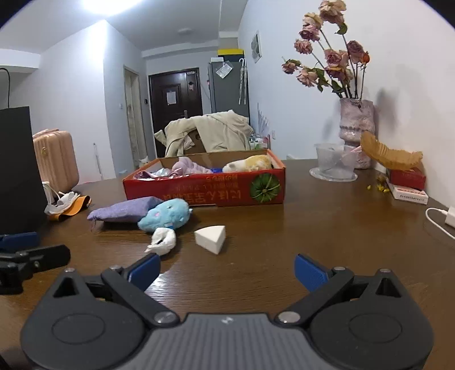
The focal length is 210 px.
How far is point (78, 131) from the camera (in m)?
2.312
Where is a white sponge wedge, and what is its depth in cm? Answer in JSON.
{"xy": [210, 238], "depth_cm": 27.7}
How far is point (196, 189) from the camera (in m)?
0.396
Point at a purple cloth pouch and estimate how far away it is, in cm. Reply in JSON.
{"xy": [123, 209], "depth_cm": 33.9}
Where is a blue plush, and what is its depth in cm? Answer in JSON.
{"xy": [166, 215], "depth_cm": 32.1}
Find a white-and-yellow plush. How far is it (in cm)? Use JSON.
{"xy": [248, 164], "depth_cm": 51.9}
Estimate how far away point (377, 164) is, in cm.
59.9
